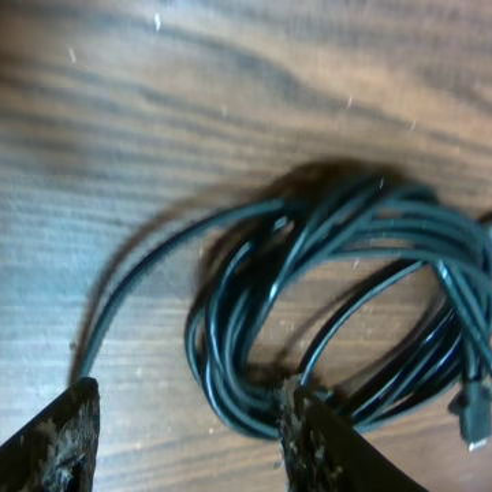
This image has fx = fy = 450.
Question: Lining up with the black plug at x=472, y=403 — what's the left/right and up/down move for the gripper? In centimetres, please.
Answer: 10.8 cm to the right, 5.9 cm down

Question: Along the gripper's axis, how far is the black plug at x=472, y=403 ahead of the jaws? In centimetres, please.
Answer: 5.7 cm

